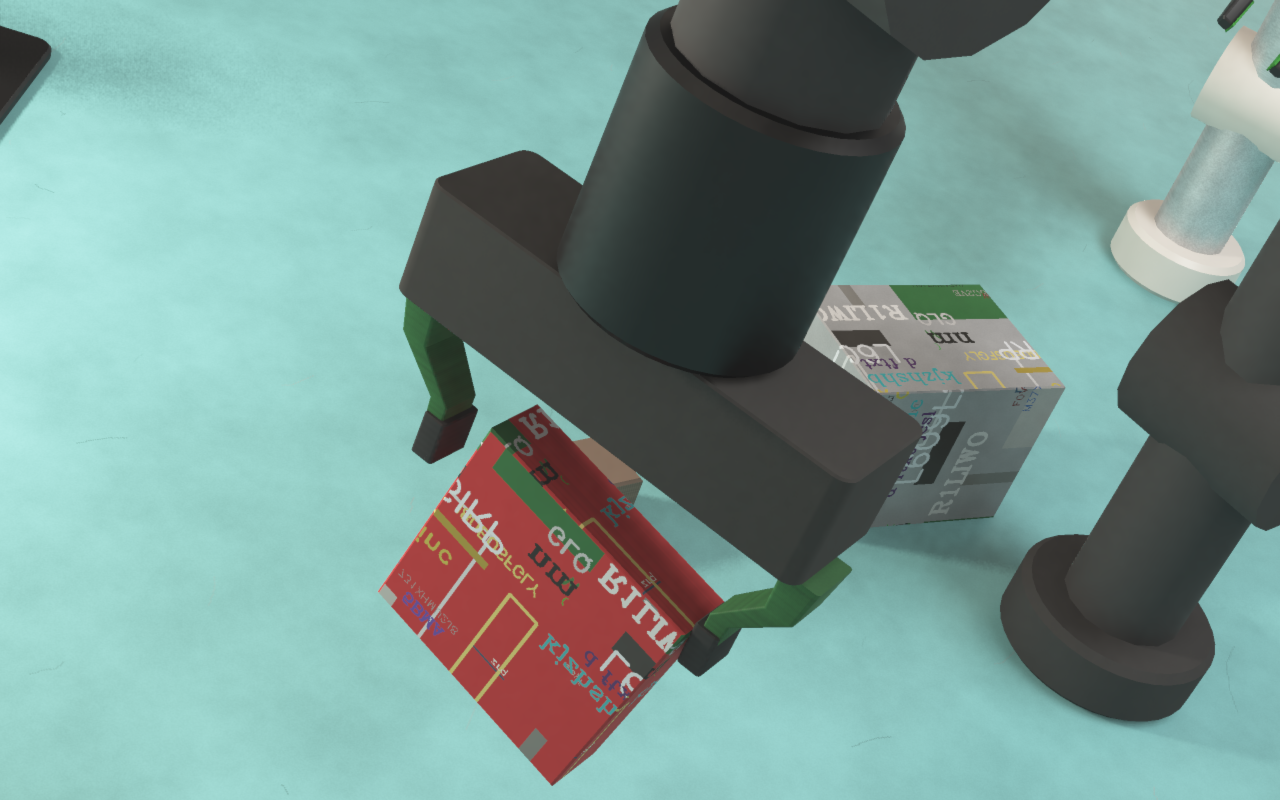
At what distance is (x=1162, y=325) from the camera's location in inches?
34.71

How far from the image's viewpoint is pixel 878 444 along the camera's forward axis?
51.9 cm

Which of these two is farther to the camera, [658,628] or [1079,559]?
[1079,559]

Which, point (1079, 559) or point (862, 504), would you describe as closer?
point (862, 504)

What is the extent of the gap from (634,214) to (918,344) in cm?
51.4

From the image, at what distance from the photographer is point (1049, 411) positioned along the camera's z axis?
1008 mm

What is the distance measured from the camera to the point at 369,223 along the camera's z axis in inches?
43.11

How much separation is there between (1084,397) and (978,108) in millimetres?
370

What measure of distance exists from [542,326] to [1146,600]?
49.3 centimetres

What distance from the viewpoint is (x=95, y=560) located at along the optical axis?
82.6cm

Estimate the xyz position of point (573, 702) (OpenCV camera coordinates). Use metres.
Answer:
(-0.021, 0.095, 0.595)

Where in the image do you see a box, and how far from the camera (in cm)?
(546, 593), 58.7 cm

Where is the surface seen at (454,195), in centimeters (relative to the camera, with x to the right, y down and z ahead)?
(-5.4, -5.9, 54.5)

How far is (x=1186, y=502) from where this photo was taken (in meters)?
0.895

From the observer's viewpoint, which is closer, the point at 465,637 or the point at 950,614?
the point at 465,637

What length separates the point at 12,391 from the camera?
0.893 m

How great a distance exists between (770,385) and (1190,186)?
0.860 meters

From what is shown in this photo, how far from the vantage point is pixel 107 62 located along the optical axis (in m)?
1.144
